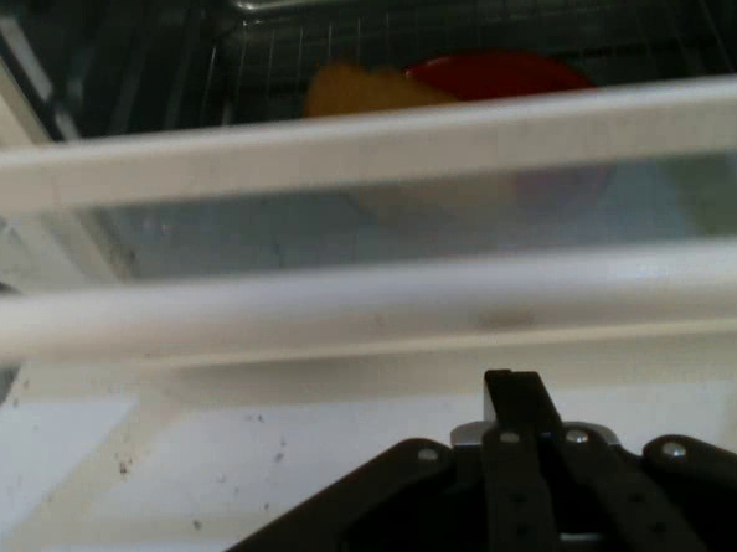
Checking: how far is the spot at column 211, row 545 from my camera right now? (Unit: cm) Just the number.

43.4

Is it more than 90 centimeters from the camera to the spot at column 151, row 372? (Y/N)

N

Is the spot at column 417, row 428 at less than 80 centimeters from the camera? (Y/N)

Y

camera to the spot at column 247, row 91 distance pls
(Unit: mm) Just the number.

667

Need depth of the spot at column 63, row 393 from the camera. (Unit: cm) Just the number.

51.1

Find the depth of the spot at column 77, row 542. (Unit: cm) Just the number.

44.5

